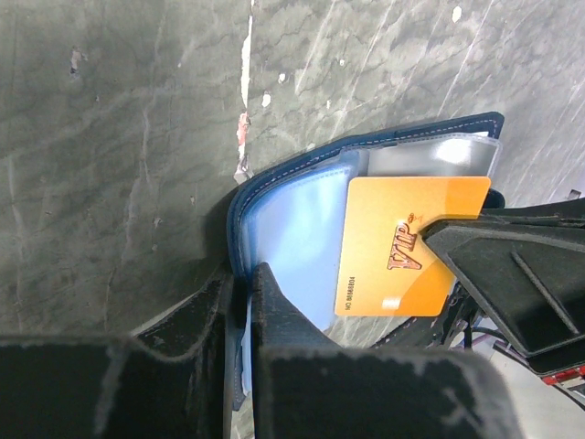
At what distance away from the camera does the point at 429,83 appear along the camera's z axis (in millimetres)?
193

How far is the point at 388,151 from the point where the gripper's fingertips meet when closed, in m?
0.076

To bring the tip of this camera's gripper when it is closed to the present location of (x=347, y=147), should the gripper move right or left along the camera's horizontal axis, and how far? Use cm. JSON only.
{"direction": "right", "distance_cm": 4.0}

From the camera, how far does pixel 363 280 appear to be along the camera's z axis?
0.644ft

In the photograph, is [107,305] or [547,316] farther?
[547,316]

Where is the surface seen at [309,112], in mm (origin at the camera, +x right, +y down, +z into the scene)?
(6, -39, 145)

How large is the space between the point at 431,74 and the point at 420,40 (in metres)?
0.024

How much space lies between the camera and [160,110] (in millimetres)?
104

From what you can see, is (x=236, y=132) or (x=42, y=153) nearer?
(x=42, y=153)

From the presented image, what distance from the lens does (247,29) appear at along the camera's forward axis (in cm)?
11.2

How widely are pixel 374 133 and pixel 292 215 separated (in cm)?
5.4

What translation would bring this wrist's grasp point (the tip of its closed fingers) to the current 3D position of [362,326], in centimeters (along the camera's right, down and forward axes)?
(6.5, 5.4, 12.5)

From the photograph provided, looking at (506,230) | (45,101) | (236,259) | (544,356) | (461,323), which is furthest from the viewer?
(461,323)

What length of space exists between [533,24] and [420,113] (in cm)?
11.3

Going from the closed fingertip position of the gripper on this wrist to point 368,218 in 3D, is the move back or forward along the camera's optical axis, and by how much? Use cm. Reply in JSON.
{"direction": "forward", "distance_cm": 2.7}

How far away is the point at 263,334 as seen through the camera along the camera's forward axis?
0.081 metres

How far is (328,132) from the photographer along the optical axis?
157 mm

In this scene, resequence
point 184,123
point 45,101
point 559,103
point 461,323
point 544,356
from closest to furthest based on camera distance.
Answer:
point 45,101 → point 184,123 → point 544,356 → point 559,103 → point 461,323

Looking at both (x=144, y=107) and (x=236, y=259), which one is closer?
(x=144, y=107)

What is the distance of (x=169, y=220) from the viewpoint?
0.402ft

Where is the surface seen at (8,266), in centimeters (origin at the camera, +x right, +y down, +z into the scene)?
(-7.2, 1.2, 9.4)

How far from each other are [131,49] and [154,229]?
0.171ft

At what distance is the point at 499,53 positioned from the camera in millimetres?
231

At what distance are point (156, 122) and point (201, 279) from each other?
0.063 m

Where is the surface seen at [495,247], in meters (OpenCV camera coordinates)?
(0.085, 0.012, 0.172)

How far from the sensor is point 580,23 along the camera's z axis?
0.984 ft

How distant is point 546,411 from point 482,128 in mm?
1022
